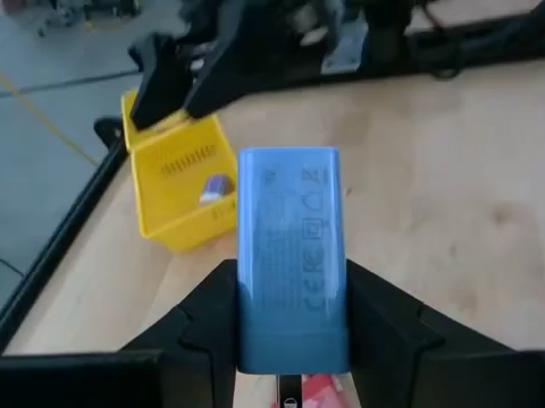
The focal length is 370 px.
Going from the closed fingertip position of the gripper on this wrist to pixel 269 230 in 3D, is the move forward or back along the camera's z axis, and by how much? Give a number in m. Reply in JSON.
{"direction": "back", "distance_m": 0.020}

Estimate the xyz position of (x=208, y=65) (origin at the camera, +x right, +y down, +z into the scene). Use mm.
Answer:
(-39, -83, 219)

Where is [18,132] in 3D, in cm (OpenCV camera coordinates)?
(-200.8, -57.1, 277.8)

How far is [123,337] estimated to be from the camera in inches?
13.50

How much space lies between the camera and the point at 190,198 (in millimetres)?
442

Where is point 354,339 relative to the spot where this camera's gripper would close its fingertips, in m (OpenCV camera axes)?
(0.016, 0.011, -0.023)

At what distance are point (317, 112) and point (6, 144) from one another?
10.143ft

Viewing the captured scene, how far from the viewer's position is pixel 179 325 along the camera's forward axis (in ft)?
0.216

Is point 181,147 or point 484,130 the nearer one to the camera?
point 484,130

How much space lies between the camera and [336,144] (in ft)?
1.404

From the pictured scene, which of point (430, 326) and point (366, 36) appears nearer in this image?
point (430, 326)

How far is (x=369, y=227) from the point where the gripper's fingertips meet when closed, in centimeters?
25.2

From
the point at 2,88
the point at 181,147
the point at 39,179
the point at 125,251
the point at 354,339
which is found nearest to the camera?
the point at 354,339

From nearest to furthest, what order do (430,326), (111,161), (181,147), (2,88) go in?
(430,326) → (181,147) → (111,161) → (2,88)

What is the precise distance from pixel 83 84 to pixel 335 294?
348.7 centimetres

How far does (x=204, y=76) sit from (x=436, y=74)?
344 millimetres

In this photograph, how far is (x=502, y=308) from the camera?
27.2 centimetres

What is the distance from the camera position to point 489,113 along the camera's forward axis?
15.42 inches

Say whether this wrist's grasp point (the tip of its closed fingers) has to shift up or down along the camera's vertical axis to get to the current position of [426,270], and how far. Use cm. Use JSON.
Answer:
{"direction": "down", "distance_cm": 3.4}

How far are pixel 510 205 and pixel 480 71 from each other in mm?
196

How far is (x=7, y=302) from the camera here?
1.297ft

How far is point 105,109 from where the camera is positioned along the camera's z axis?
257.7 cm

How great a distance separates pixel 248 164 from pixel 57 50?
15.183ft

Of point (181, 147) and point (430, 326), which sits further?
point (181, 147)

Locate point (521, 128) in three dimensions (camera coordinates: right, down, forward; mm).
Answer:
(241, -73, 369)

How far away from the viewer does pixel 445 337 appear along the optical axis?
63 mm

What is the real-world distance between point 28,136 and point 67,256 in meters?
2.813
